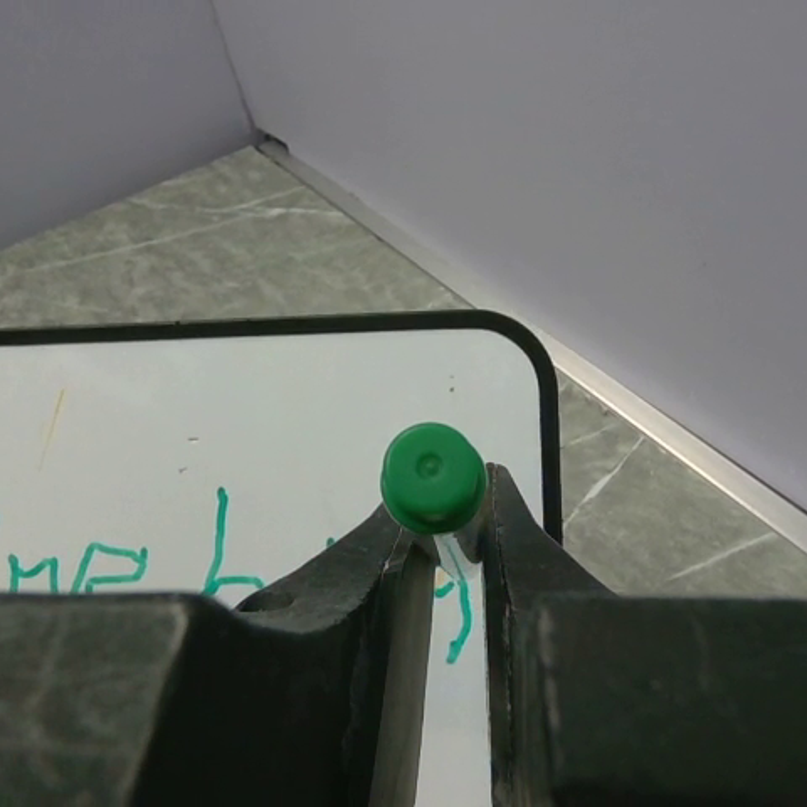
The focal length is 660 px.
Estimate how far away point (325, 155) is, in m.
0.638
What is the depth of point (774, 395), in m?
0.366
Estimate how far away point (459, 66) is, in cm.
41.6
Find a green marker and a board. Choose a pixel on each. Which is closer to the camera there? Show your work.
Green marker: at (432, 476), depth ≈ 9.4 cm
Board: at (237, 422), depth ≈ 20.9 cm
Depths: 9.4 < 20.9
Answer: green marker
